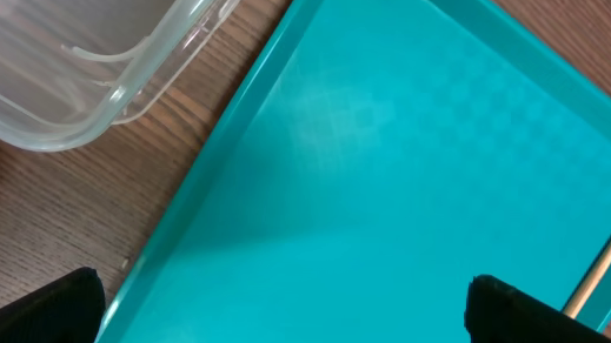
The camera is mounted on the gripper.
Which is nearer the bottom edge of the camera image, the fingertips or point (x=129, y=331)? Point (x=129, y=331) is closer to the bottom edge than the fingertips.
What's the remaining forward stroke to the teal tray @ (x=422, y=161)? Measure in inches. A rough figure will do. About 6 inches.
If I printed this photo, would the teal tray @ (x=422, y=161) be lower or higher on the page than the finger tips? In the photo, the teal tray @ (x=422, y=161) appears higher than the finger tips.
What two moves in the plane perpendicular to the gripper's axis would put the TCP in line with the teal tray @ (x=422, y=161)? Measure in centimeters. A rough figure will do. The gripper should go 8 centimeters right and 4 centimeters down.
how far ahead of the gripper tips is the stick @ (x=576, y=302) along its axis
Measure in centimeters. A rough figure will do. I'd say 13 centimeters.
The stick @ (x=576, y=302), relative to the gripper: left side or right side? Right.
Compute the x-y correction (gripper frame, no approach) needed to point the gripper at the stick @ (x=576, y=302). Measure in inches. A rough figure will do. The alignment correction needed for the stick @ (x=576, y=302) in the tool frame is 8 inches right and 6 inches down.
